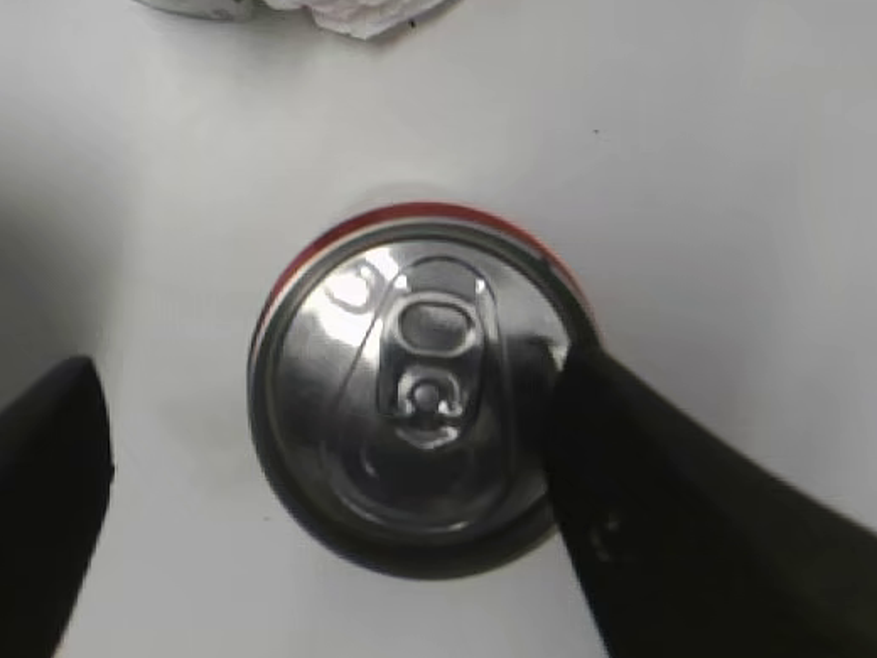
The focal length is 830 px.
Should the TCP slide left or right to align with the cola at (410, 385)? My answer: right.
